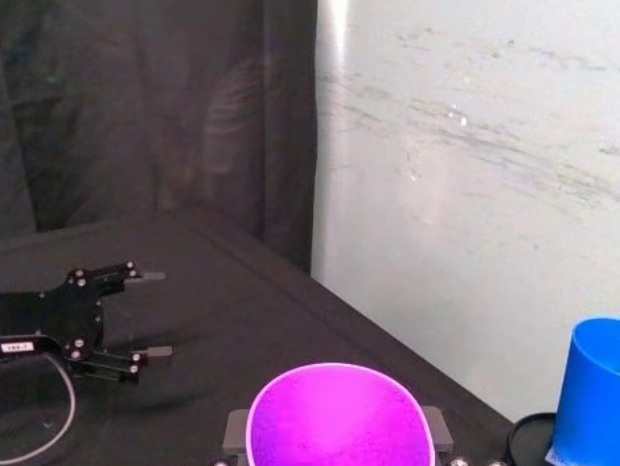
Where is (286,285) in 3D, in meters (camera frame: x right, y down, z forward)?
(-0.032, 0.069, 0.686)

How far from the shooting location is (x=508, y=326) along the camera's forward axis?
2.595 ft

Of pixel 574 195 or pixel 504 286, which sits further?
pixel 504 286

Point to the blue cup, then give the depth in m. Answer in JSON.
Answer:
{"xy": [618, 400], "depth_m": 0.276}

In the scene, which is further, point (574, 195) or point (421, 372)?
point (574, 195)

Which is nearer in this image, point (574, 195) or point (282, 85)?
point (574, 195)

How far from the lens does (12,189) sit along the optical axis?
2.445ft

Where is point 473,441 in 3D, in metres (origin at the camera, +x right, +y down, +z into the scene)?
(0.145, 0.184, 0.452)

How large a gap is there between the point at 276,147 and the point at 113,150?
28.6 cm

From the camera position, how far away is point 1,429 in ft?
1.409

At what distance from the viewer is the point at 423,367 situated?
1.778ft

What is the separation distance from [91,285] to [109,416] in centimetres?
12.6

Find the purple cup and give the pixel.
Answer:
[333, 453]

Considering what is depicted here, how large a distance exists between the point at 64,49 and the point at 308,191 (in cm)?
49.2

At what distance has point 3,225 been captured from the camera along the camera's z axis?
2.467 feet

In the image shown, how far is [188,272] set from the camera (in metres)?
0.706

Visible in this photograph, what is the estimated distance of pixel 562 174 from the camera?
0.674 m

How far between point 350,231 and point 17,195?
611 mm

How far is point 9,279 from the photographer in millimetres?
661
